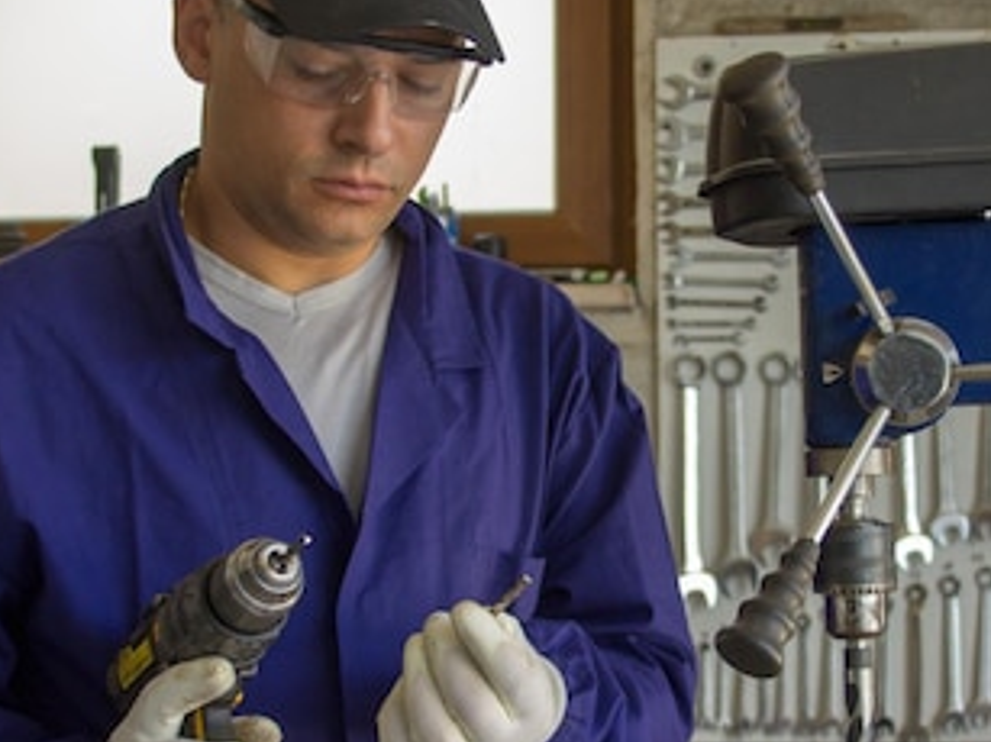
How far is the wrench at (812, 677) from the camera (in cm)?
327.9
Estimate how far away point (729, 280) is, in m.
3.316
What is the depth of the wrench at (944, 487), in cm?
326.4
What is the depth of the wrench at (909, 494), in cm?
326.6
